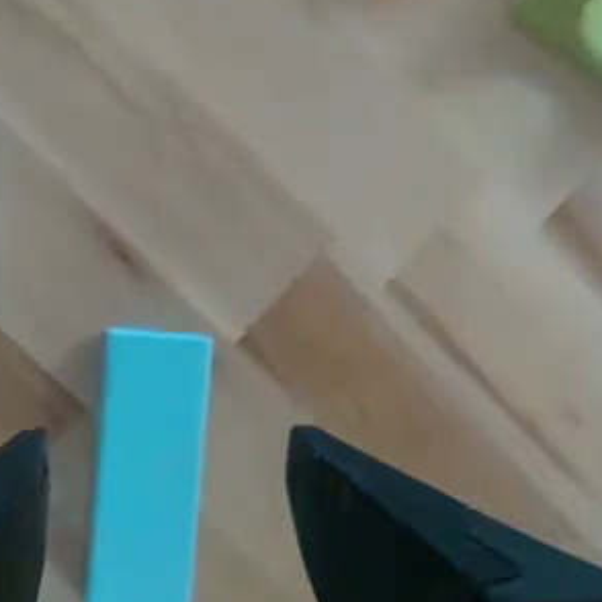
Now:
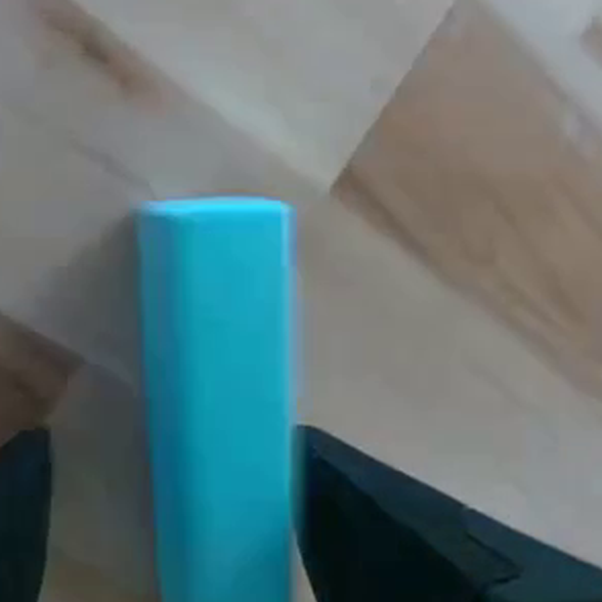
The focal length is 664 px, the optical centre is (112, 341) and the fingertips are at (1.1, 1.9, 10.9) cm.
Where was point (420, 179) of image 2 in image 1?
[289, 347]
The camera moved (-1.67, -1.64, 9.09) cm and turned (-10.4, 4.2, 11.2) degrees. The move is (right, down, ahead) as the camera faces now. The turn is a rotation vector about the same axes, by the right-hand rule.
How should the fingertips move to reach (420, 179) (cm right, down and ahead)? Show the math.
Same point in image 1: (289, 347)
Lens distortion: small
With the camera's turn undone = (289, 347) rotated by (10.4, -4.2, -11.2) degrees = (227, 197)
Parallax in x = 227 - 420 = -193 px
Pixels from centre = 227 - 112 = 115 px
Depth = (focal length · move right - pixels from centre · move ahead) / parallax = (664 · (-1.67) - 115 · 9.09) / (-193) = (-1108.88 - 1045.35) / (-193) = -2154.23 / (-193) = 11.2 cm
Right of the camera = (x - centre x) · depth / focal length = (420 - 112) · 11.2 / 664 = 5.2 cm
Down from the camera = (y - centre y) · depth / focal length = (179 - 341) · 11.2 / 664 = -2.7 cm
From the fingertips = (right, down, depth) - fingertips = (5.2, -2.7, 11.2) - (1.1, 1.9, 10.9) = (4.1, -4.6, 0.3) cm
Would the fingertips close on that exact spot? no
